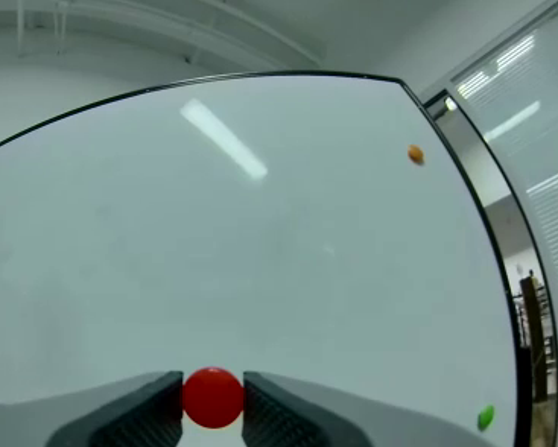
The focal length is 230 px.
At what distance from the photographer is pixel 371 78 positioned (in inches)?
19.38

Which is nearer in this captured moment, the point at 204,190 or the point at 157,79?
the point at 204,190

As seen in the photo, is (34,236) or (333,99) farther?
(333,99)

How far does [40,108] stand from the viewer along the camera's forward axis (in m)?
0.81

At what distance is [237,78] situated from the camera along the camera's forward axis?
433mm

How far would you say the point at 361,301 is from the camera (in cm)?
25.3

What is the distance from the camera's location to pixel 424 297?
0.27m

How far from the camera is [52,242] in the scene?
22.1cm

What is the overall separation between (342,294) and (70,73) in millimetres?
1942

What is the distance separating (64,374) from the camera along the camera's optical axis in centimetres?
15.0

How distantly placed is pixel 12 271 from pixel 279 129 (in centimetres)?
47.4

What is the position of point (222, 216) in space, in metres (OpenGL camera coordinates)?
(-0.068, 0.009, -0.277)

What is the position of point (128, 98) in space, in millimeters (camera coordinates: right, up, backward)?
(-293, 276, -386)

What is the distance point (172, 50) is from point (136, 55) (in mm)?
372

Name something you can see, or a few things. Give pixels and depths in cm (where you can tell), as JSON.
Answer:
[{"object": "whiteboard", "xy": [184, 262], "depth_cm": 24.3}, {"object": "orange magnet", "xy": [414, 155], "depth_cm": 38.0}, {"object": "green magnet", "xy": [485, 420]}]

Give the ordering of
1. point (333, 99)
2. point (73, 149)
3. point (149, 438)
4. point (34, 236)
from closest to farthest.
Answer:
point (149, 438), point (34, 236), point (73, 149), point (333, 99)

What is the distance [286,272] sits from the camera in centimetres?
25.5

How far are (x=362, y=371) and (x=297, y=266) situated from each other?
13.5 centimetres
